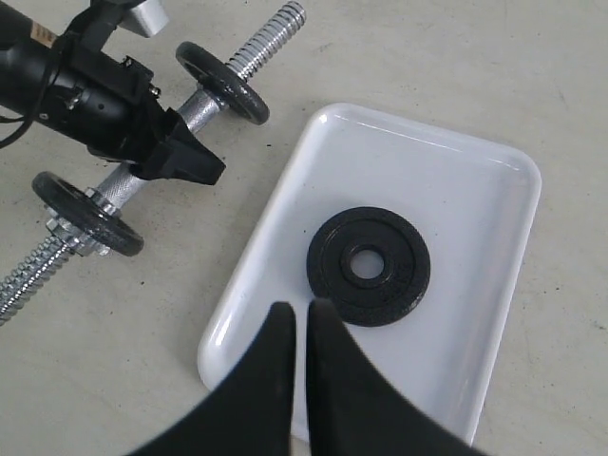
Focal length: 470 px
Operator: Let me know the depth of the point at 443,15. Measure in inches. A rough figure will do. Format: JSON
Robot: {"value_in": 18}
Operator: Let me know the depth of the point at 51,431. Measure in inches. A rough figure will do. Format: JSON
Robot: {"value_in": 14}
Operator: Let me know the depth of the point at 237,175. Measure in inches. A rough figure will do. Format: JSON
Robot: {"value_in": 17}
